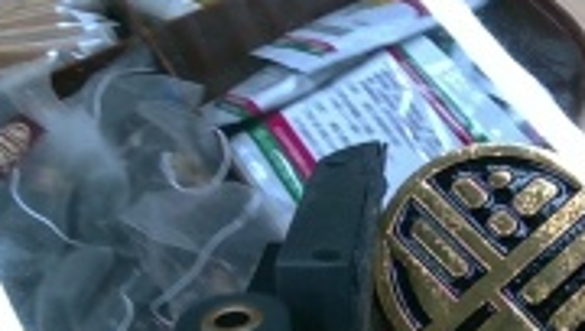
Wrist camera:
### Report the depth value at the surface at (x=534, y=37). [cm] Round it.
24 cm.

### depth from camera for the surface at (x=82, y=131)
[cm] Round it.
24 cm.

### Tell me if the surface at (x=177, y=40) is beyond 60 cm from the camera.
Nope.

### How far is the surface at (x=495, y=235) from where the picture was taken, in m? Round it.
0.09 m.

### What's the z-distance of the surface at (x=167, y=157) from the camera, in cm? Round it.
23 cm.

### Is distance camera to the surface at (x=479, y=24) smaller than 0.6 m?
Yep.

